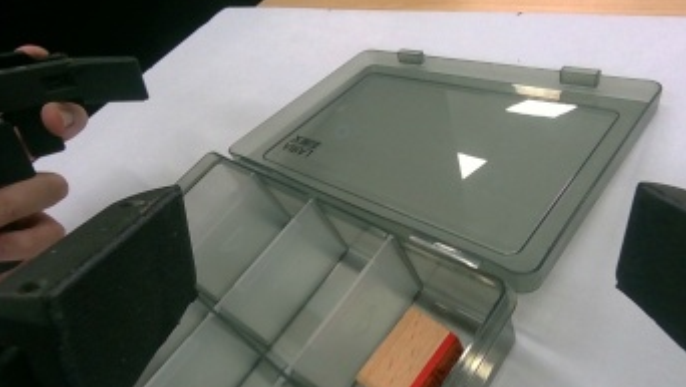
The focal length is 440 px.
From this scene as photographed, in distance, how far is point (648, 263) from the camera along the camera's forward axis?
0.247ft

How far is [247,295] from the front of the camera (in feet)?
0.616

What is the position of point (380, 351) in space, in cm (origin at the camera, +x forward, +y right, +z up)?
(16.4, 1.4, -6.1)

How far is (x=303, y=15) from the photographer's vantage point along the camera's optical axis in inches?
18.01

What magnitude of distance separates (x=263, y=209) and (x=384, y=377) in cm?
11.8

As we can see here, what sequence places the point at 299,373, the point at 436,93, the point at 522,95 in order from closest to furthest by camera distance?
the point at 299,373
the point at 522,95
the point at 436,93

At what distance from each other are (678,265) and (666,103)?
17.8 cm

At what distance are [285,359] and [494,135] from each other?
15.8 cm

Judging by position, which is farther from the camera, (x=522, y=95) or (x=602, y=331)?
(x=522, y=95)

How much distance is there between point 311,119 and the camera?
300 millimetres

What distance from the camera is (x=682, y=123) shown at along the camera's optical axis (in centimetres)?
19.3

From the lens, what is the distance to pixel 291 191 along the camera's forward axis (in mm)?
213

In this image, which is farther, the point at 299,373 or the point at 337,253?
the point at 337,253

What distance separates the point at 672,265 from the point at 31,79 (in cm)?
29.9

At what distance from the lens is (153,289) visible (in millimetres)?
71

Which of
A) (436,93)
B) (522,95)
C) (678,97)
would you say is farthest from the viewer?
(436,93)

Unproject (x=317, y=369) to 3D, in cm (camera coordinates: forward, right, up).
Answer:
(15.7, -0.9, -6.4)

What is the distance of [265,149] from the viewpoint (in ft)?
0.907

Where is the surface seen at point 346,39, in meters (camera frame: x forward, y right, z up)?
(0.384, 0.003, 0.134)

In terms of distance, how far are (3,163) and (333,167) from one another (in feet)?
0.509

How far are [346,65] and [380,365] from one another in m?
0.245

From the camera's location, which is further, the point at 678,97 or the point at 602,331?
the point at 678,97

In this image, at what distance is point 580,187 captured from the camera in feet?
0.631
